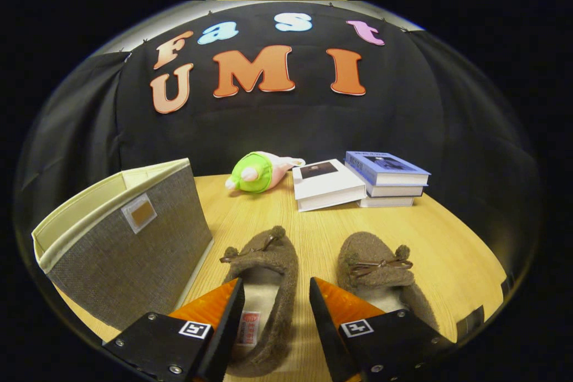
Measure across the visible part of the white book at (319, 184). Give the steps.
True size ≈ 15.6 cm
Endpoints: (294, 190), (357, 177)
Apparent size = √((357 - 294)² + (190 - 177)²) = 64 px
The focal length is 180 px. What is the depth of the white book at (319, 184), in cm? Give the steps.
Depth = focal length × true size / apparent size = 180 × 15.6 / 64 = 43.9 cm
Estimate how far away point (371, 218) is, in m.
0.339
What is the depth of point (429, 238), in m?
0.241
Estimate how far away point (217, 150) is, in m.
0.768
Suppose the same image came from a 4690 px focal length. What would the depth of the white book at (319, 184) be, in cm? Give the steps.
Depth = focal length × true size / apparent size = 4690 × 15.6 / 64 = 1143.2 cm
